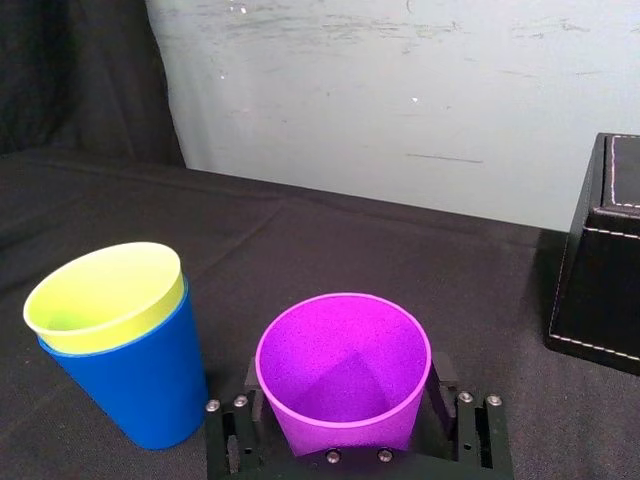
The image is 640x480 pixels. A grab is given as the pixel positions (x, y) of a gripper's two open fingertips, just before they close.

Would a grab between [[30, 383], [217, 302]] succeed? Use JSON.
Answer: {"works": true}

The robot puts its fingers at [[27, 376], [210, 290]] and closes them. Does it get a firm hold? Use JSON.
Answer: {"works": true}

